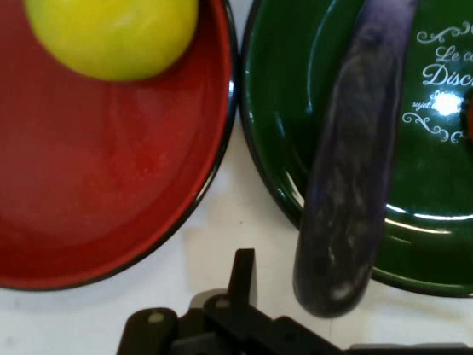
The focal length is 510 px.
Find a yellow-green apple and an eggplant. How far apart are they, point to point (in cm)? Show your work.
Yellow-green apple: at (110, 20), depth ~ 24.5 cm
Eggplant: at (348, 154), depth ~ 24.3 cm
Gap in the image plane ~ 12.9 cm
Depth gap = 24.5 - 24.3 = 0.2 cm
Distance = sqrt(gap in the image plane**2 + depth gap**2) = sqrt(12.9**2 + 0.2**2) = 12.9 cm
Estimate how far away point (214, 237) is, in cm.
31.9
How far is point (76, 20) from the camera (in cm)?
24.2
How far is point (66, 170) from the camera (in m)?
0.326
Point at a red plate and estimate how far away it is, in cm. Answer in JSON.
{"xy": [102, 189], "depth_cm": 32.3}
